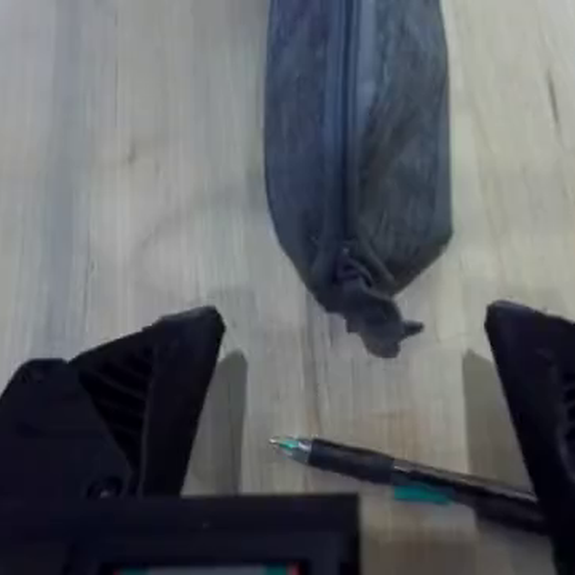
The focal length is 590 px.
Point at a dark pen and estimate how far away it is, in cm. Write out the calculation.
Position in the image: (411, 476)
Endpoints: (406, 501), (415, 464)
Size in pixels = sqrt((415 - 406)^2 + (501 - 464)^2) = 38 px
Actual size: about 1.6 cm
Depth = focal length * actual size / size in pixels = 590 * 1.6 / 38 = 24.8 cm
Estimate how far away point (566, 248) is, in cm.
27.6
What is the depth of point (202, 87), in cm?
29.1
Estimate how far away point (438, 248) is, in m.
0.26
